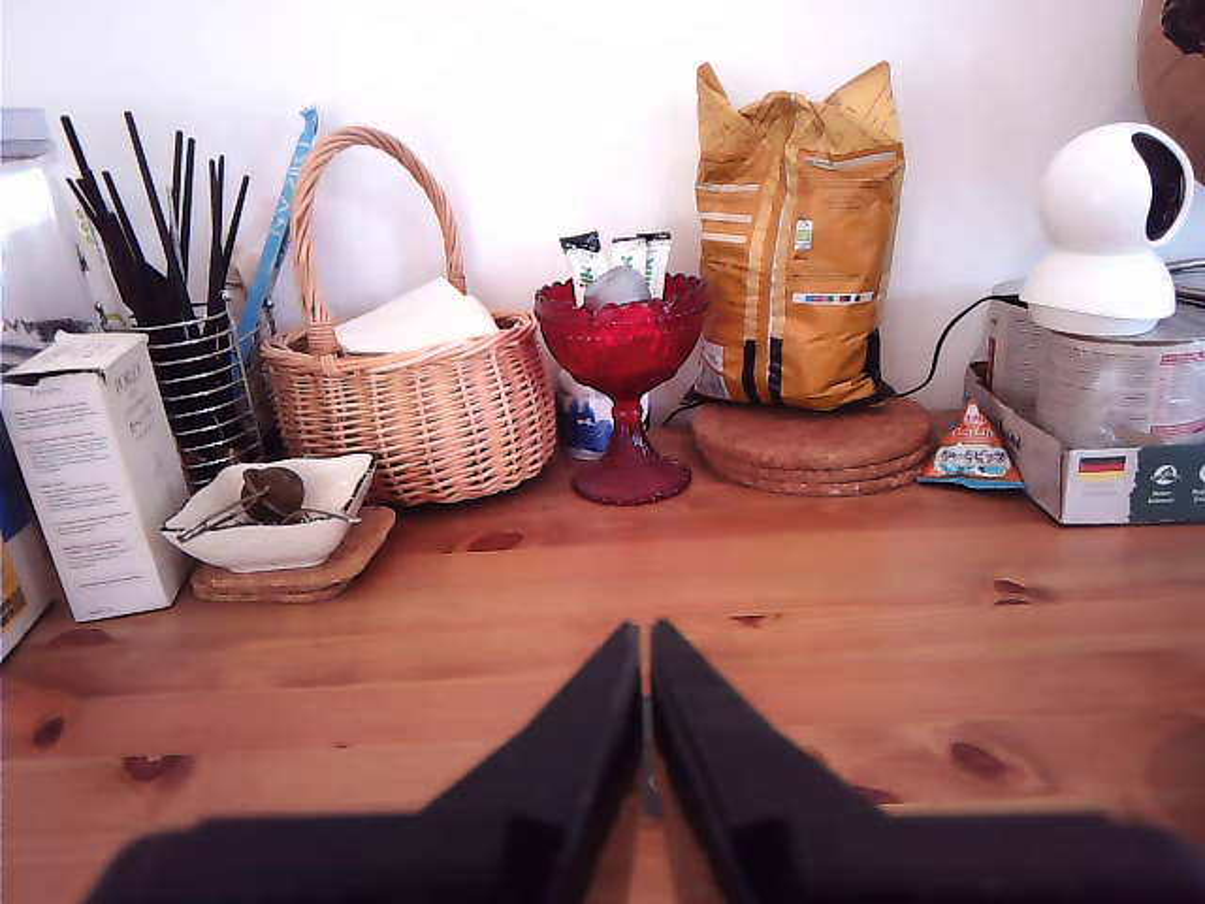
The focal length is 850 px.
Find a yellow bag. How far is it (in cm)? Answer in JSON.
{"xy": [793, 245], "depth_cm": 61.4}
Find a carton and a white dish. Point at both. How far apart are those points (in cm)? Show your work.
Carton: pixel (98, 471), depth: about 46.9 cm
White dish: pixel (273, 515), depth: about 51.9 cm
Gap across the image: about 8.1 cm
Depth gap = 51.9 - 46.9 = 5.0 cm
Straight-line distance = sqrt(gap across the image^2 + depth gap^2) = sqrt(8.1^2 + 5.0^2) = 9.5 cm
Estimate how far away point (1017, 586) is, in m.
0.47
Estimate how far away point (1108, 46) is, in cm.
63.7
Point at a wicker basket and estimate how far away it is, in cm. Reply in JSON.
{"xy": [407, 405], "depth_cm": 56.5}
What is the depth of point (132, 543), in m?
0.49
